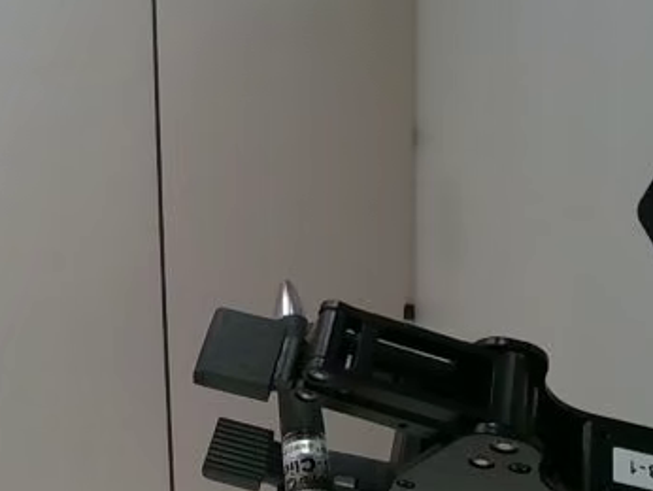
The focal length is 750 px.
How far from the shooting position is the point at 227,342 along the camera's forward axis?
164 mm

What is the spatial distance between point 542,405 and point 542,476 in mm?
17

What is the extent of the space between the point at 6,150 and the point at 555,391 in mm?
600

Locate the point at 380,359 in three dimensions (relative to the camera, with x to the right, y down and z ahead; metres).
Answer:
(0.011, 0.025, 0.160)

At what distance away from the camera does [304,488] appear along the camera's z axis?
166mm

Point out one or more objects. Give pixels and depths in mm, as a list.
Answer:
- black pen (304, 459): 168 mm

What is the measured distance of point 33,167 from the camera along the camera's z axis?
418 mm

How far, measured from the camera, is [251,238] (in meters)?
0.60

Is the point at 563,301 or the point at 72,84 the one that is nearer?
the point at 72,84

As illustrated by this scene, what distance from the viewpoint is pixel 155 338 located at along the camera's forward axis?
1.641ft

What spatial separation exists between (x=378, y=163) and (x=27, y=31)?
0.43m

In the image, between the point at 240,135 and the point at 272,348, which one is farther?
the point at 240,135

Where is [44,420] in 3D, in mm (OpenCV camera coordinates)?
(-164, 101, 416)

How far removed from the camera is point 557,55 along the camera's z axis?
786 millimetres

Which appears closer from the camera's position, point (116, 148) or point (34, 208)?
point (34, 208)

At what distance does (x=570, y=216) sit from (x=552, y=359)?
15.0cm

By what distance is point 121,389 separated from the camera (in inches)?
18.48

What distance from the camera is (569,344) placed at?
2.549ft
